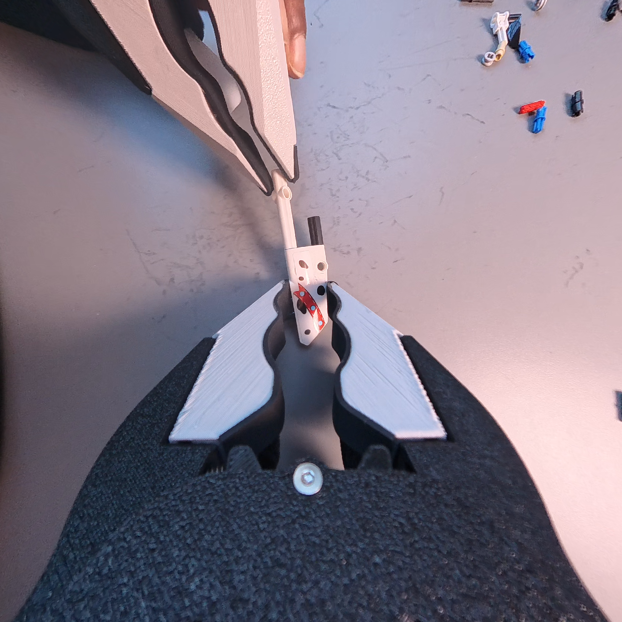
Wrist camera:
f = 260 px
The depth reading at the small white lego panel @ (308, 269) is fourteen centimetres.
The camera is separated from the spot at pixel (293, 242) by fourteen centimetres.
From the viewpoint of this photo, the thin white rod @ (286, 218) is fourteen centimetres away.
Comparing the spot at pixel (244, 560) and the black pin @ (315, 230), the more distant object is the black pin @ (315, 230).
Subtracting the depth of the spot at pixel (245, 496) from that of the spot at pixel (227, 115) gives eight centimetres.
